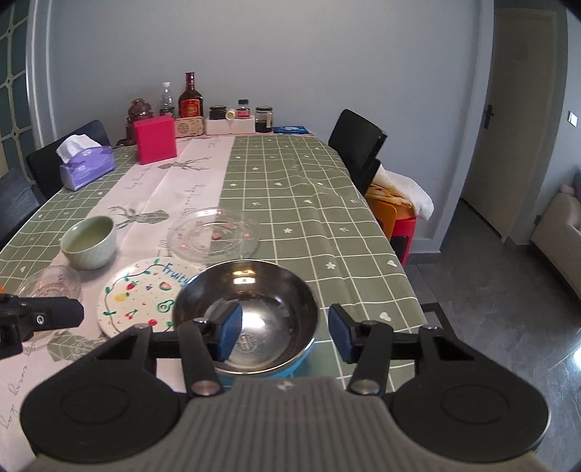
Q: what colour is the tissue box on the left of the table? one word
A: Purple
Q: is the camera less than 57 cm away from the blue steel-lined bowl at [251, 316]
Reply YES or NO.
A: YES
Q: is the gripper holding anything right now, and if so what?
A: Nothing, jaws are open
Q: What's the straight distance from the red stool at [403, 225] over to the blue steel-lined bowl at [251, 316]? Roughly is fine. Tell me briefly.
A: About 90 cm, straight-line.
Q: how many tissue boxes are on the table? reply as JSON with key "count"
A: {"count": 1}
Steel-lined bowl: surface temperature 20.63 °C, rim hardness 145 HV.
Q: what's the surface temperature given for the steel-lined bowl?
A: 20.63 °C
